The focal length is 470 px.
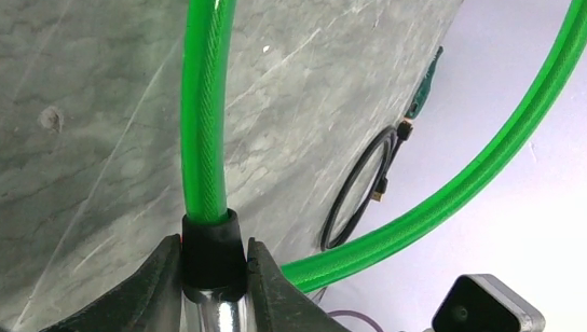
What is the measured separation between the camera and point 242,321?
14.2cm

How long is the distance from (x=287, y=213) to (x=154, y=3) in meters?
0.222

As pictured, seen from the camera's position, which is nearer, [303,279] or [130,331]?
[130,331]

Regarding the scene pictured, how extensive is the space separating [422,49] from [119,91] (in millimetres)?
381

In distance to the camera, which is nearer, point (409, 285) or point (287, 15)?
point (287, 15)

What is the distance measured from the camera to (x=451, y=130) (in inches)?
22.93

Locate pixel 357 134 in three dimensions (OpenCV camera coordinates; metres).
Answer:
(0.051, -0.025, 0.394)

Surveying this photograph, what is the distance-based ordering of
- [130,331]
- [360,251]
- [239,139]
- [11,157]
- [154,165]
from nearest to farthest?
[130,331]
[11,157]
[154,165]
[360,251]
[239,139]

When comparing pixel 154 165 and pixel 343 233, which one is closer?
pixel 154 165

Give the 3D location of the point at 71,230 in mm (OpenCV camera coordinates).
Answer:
(-66, 19, 132)

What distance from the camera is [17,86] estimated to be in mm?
95

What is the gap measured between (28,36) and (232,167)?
12.5cm

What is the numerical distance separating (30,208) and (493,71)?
0.545 meters

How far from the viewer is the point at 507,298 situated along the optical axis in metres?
0.253

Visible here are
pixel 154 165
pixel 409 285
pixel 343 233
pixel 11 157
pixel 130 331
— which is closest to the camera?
pixel 130 331

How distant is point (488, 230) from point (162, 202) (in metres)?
0.499

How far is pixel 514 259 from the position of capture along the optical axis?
572mm

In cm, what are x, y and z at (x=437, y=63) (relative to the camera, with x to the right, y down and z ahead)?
(16.7, -12.0, 57.9)

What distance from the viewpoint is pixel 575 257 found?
0.550m

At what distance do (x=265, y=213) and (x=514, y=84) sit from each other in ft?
1.289

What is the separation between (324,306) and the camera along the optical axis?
2.197ft

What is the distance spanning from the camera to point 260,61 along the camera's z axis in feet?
0.616

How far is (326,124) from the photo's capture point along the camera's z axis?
304 millimetres
